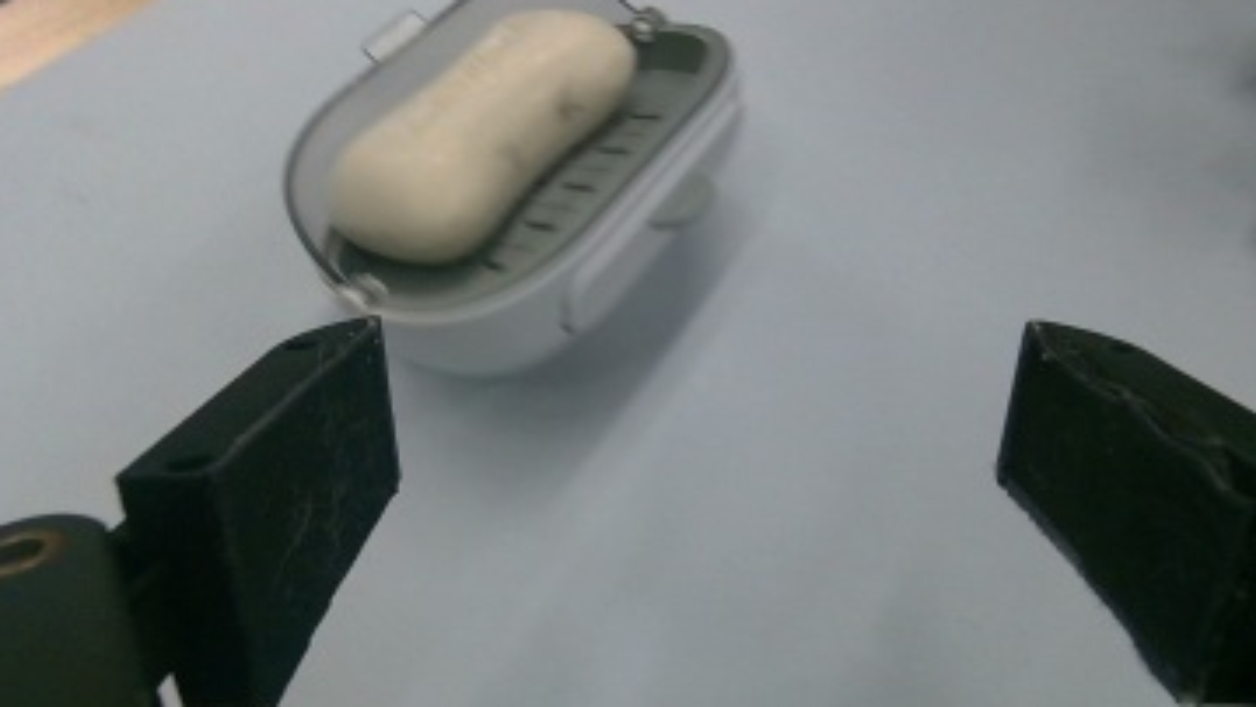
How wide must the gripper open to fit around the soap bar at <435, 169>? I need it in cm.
3.4 cm
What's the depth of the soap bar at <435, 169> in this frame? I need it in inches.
6.9 in
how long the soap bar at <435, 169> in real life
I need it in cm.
8.5 cm
